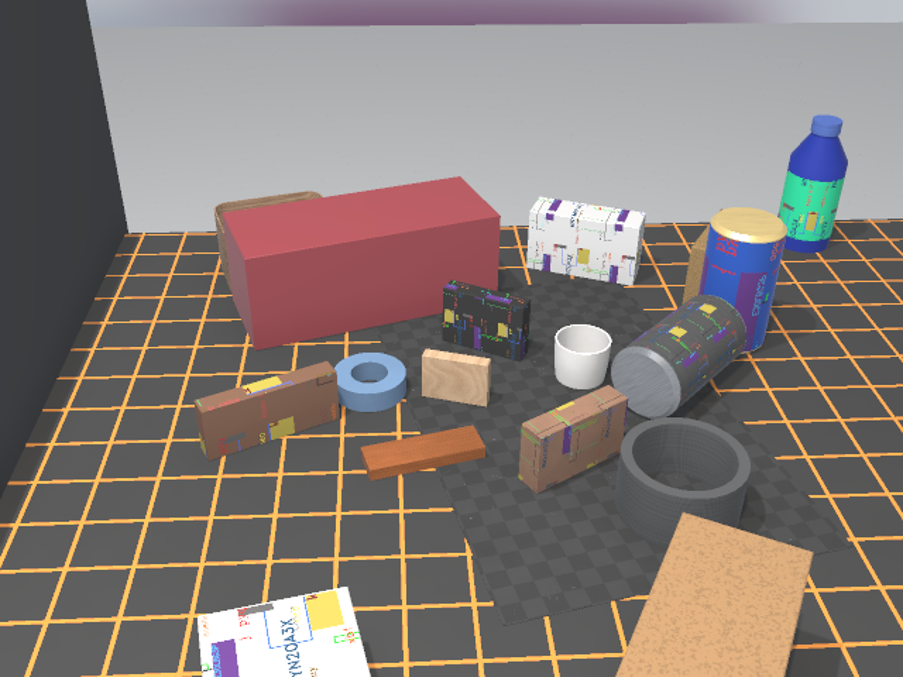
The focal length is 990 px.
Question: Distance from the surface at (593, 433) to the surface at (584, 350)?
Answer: 15.1 cm

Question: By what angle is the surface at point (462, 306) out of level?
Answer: 90°

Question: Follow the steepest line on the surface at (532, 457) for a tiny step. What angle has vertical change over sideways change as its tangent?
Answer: 89°

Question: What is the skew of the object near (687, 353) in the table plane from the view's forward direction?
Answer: 41°

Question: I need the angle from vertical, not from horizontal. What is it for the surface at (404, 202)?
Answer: 90°

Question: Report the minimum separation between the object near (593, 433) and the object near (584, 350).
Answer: 6.6 cm

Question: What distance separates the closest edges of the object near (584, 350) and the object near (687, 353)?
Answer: 1.5 cm

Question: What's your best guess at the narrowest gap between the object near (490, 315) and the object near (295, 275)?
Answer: 3.4 cm

